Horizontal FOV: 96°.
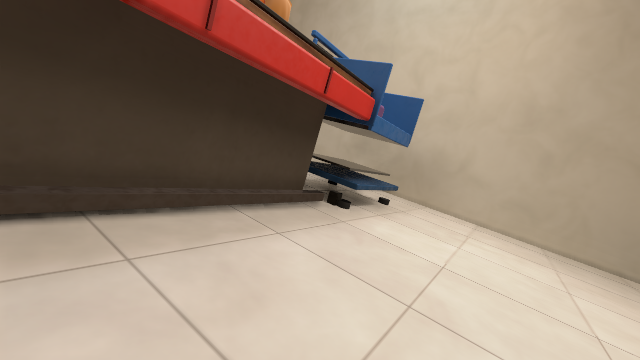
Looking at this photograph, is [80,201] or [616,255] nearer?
[80,201]

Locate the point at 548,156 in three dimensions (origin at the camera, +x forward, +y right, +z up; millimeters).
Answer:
(2982, 2358, 242)

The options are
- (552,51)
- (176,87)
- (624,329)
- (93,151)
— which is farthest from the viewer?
(552,51)

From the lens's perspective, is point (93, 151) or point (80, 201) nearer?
point (80, 201)

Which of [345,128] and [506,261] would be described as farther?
[345,128]

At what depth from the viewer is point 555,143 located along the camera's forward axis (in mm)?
2955

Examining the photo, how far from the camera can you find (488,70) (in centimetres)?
330.6

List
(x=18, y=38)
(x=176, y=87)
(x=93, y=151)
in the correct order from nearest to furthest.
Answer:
1. (x=18, y=38)
2. (x=93, y=151)
3. (x=176, y=87)

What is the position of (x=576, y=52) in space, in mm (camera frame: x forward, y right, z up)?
(2893, 2568, 1276)

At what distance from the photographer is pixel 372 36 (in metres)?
4.11

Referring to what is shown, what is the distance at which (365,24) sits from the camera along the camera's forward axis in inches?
164.32

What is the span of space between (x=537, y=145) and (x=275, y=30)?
10.177 ft

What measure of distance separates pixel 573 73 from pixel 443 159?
1.46 metres

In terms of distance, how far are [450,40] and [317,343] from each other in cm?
390.0

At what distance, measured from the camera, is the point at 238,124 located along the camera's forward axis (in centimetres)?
147.5

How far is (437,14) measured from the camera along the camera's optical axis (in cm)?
363.5

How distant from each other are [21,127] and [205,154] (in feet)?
2.04

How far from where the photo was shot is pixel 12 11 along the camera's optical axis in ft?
2.53

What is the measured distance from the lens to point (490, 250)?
2.18 metres

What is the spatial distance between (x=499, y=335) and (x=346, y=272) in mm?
527

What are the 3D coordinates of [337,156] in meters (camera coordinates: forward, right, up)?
(4.342, 0.263, 0.353)

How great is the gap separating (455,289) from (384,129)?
4.379 feet

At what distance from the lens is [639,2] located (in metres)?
2.67
